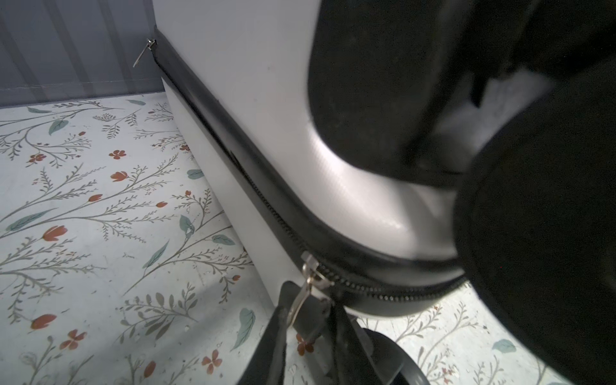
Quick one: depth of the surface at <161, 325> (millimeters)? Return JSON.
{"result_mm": 160}

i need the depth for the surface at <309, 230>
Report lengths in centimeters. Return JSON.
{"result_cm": 7.3}

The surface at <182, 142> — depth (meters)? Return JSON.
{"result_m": 0.303}

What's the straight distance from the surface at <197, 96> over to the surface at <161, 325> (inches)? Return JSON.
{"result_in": 6.2}

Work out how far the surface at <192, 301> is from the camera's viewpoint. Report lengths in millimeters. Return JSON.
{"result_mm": 174}

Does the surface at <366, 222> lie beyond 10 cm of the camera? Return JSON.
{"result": false}

